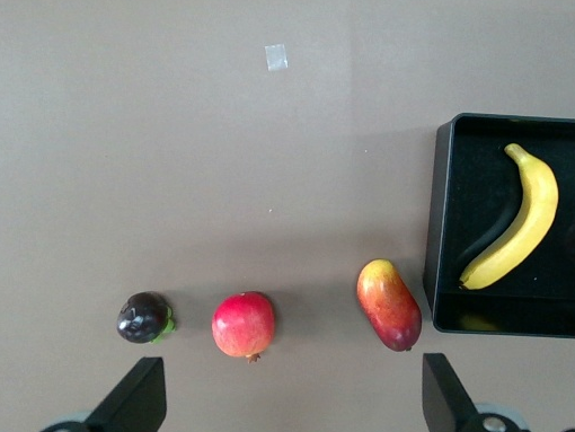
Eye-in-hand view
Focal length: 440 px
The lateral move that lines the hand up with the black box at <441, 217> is 0.14 m to the right.
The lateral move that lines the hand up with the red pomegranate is 0.09 m to the left.
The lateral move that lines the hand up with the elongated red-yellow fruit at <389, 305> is 0.09 m to the right.
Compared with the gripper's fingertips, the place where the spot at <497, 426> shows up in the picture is lower.
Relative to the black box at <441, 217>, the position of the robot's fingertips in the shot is lower.
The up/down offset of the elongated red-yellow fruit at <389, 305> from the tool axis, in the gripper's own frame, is 0.10 m down.
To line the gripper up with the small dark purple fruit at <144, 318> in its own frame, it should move 0.21 m to the left and 0.12 m down.
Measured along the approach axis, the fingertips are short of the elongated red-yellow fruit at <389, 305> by 0.36 m.
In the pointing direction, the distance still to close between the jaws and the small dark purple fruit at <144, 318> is 0.36 m.
